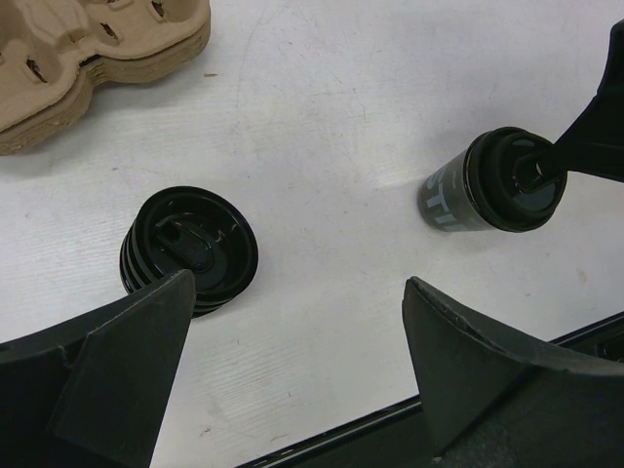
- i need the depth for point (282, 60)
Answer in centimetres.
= 38.0
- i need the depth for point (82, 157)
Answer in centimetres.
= 31.7
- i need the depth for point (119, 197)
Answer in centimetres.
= 32.1
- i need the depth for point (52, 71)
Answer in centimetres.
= 26.0
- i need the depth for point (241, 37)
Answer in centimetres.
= 37.1
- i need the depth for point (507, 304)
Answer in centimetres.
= 41.8
